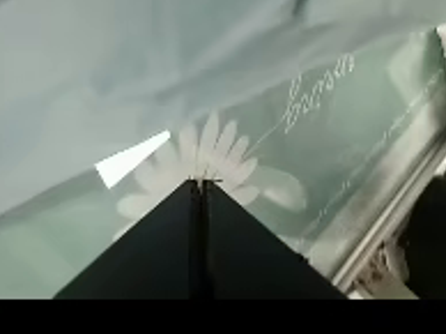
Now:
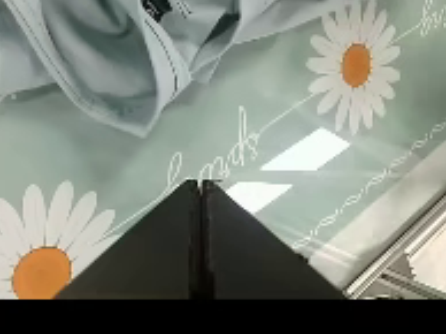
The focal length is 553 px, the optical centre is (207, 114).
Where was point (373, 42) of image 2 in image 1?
[218, 166]
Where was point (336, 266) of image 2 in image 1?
out of view
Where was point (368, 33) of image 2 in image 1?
[211, 157]
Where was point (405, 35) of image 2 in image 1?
[264, 139]
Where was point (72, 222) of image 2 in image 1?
out of view
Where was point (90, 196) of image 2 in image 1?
out of view
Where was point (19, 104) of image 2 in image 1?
out of view
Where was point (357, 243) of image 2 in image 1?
out of view
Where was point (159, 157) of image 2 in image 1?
out of view
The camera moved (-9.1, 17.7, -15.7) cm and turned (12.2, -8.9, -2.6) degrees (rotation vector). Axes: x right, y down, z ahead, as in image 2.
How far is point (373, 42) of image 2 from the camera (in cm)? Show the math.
Same point in image 1: (218, 166)
Lens distortion: small
With the camera's turn undone = (218, 166) rotated by (-12.2, 8.9, 2.6) degrees = (302, 294)
Parallax in y = 294 - 42 = 252 px
Pixels from centre = 294 - 114 = 180 px
Depth = (focal length × move down - pixels from centre × move ahead) / parallax = (553 × 17.7 - 180 × (-15.7)) / 252 = (9788.1 - (-2826)) / 252 = 12614.1 / 252 = 50.1 cm
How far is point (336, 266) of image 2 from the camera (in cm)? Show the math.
Same point in image 1: out of view, so can't triangulate
Depth ≈ 50.0 cm
